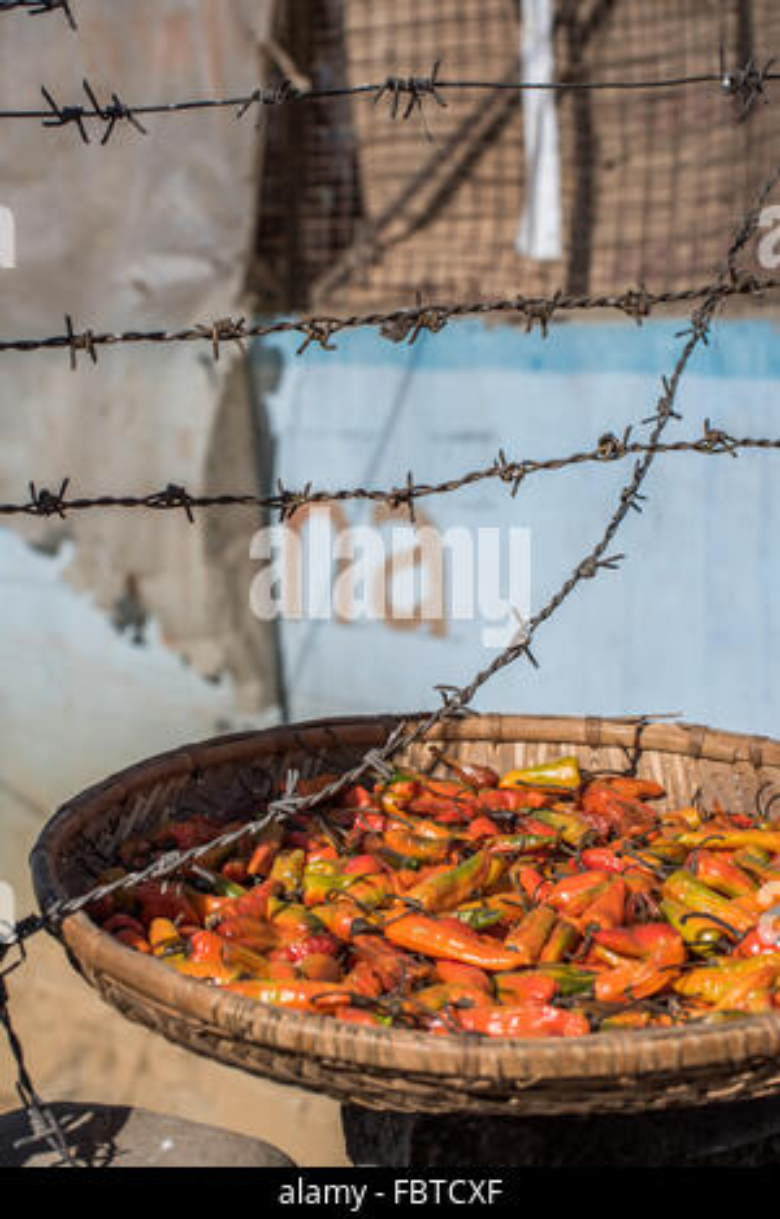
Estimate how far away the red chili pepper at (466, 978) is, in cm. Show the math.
Opposite edges: (436, 970), (490, 982)
Actual size ~ 11.2 cm
Size in the image = sqrt((490 - 436)**2 + (982 - 970)**2) = 55 px
Focal length ~ 1280 px
Distance from the camera = focal length * actual size / size in the image = 1280 * 11.2 / 55 = 260.7 cm
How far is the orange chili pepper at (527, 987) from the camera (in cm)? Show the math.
Opposite edges: (497, 986), (557, 986)
Actual size ~ 11.8 cm
Size in the image = 557 - 497 = 60 px
Distance from the camera = focal length * actual size / size in the image = 1280 * 11.8 / 60 = 251.7 cm
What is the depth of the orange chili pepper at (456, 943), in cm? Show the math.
Opposite edges: (385, 926), (526, 959)
Actual size ~ 30.4 cm
Size in the image = sqrt((526 - 385)**2 + (959 - 926)**2) = 145 px
Distance from the camera = focal length * actual size / size in the image = 1280 * 30.4 / 145 = 268.4 cm
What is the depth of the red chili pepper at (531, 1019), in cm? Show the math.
Opposite edges: (454, 1021), (589, 1021)
Actual size ~ 24.9 cm
Size in the image = 589 - 454 = 135 px
Distance from the camera = focal length * actual size / size in the image = 1280 * 24.9 / 135 = 236.1 cm
